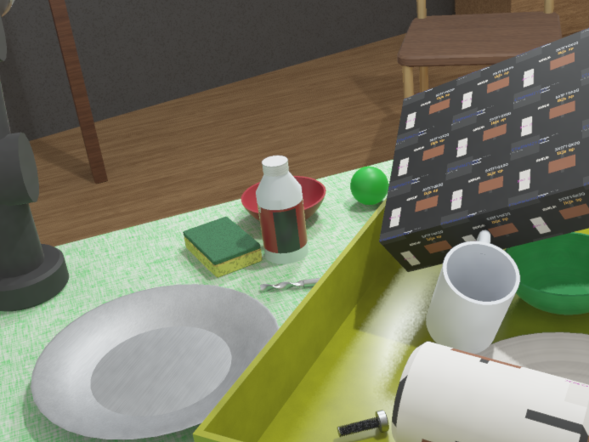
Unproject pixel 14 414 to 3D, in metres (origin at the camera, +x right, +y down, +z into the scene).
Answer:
(-0.271, 0.187, 0.793)

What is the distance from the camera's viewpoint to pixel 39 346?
35.06 inches

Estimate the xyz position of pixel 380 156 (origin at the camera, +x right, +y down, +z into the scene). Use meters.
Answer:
(0.292, -0.218, 2.772)

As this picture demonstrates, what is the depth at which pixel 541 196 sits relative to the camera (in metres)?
0.721

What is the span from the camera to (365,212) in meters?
1.083

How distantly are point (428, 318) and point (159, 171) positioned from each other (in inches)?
86.74

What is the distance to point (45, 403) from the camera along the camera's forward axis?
30.21 inches

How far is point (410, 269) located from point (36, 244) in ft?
1.455

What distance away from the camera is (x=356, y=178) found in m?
1.077

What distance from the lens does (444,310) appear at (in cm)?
72.2

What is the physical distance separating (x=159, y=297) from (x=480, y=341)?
367 millimetres

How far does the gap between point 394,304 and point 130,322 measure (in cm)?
28.9

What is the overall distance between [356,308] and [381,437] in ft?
0.653

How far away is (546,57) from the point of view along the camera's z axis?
2.730 ft

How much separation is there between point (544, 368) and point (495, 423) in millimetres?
191

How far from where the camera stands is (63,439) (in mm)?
754

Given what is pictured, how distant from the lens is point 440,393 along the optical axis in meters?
0.598

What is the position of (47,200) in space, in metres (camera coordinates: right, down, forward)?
(-0.831, -0.070, 2.754)
